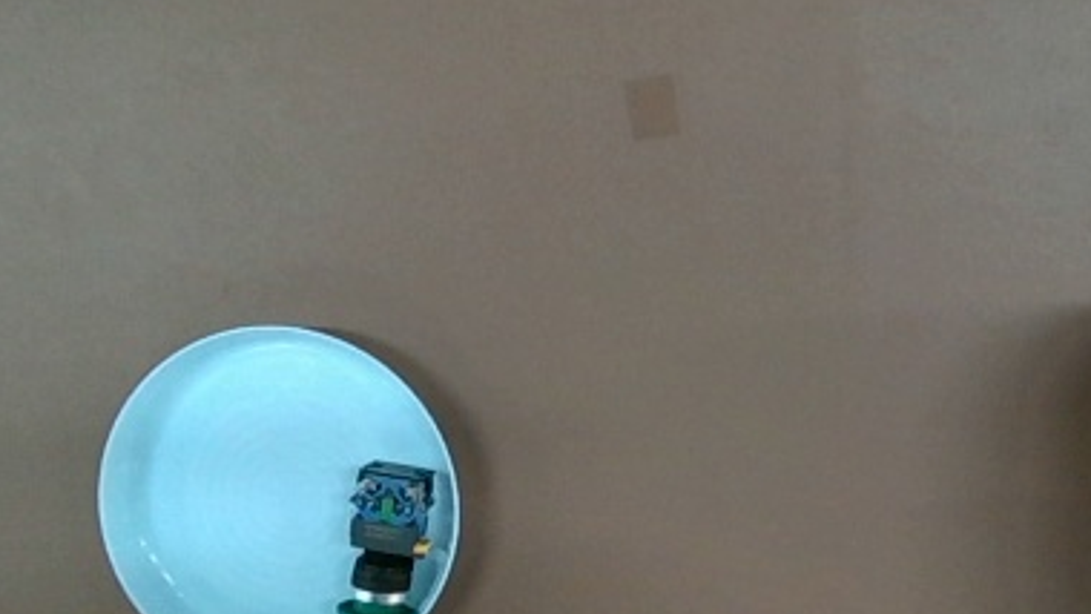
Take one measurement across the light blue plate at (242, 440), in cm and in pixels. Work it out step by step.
Physical size ≈ 18.1 cm
Edge pixels: (99, 504), (457, 504)
Size in the image = 457 − 99 = 358 px
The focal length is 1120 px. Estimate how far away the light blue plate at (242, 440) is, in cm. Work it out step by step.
Distance from the camera = focal length × physical size ÷ size in the image = 1120 × 18.1 ÷ 358 = 56.6 cm
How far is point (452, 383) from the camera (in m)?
0.565
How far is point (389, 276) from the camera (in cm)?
56.1
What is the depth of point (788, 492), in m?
0.563
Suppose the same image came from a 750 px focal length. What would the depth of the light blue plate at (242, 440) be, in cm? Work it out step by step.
Distance from the camera = focal length × physical size ÷ size in the image = 750 × 18.1 ÷ 358 = 37.9 cm
